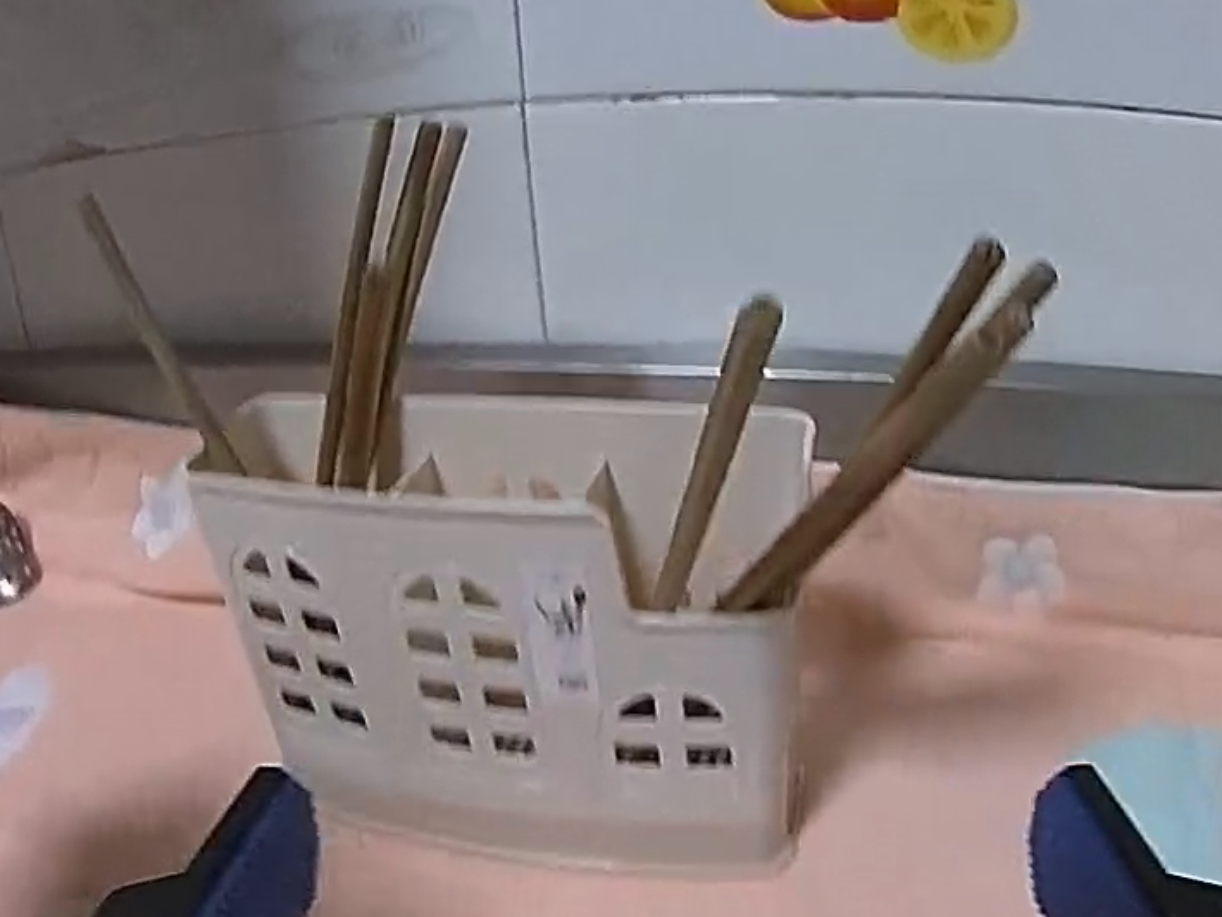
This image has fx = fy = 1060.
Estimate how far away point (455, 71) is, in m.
0.415
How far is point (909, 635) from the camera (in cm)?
44.6
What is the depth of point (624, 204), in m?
0.429
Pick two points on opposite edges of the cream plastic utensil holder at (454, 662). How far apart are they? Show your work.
True size ~ 15.6 cm
Opposite edges: (492, 397), (492, 850)
Size in the image = 850 - 397 = 453 px
